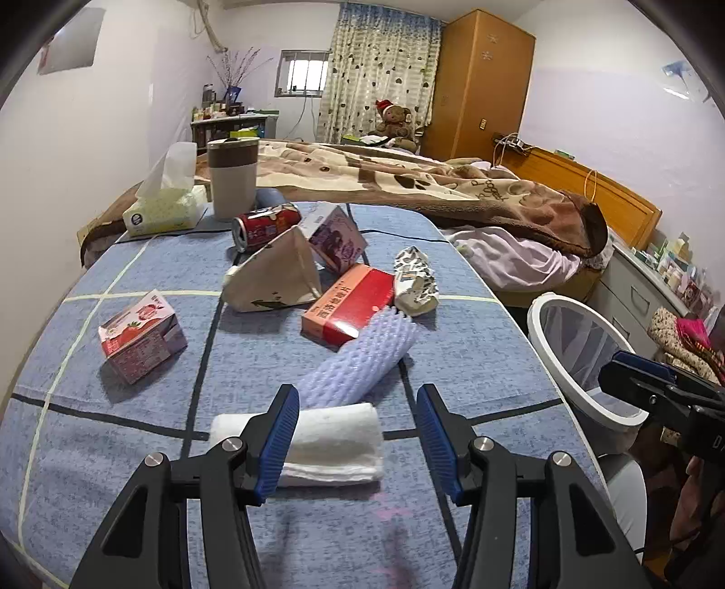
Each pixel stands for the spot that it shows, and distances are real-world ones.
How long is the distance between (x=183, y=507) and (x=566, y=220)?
1160mm

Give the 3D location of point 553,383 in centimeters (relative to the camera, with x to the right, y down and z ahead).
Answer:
(19.7, 6.7, 23.0)

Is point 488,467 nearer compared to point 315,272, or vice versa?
point 488,467

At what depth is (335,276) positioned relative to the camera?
0.309 m

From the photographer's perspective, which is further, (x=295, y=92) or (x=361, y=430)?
(x=295, y=92)

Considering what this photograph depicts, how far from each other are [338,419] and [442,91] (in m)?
2.750

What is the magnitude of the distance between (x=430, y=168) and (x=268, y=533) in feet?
4.478

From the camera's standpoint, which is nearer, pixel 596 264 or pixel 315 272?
pixel 315 272

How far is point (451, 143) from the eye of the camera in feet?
5.873

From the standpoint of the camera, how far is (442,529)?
12.8cm

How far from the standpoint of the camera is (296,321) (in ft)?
0.821

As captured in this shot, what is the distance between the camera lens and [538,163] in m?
1.393

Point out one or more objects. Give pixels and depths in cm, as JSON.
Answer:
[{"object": "red can", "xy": [265, 224], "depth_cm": 31.9}, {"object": "pink strawberry carton", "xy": [143, 335], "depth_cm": 16.4}, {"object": "purple carton", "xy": [335, 238], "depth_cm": 27.9}, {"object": "beige paper bag", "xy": [277, 277], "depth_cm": 25.1}, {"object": "crumpled wrapper", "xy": [415, 279], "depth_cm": 26.6}, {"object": "blue checked cover", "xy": [476, 345], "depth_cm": 26.1}]

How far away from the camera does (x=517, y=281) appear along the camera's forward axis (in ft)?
2.219

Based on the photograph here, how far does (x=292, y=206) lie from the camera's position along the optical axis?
34.8 centimetres

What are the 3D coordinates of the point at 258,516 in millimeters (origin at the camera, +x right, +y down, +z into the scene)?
(-58, 114, 123)

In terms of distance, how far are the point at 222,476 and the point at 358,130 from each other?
286.7 centimetres

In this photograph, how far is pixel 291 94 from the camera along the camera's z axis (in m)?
1.982
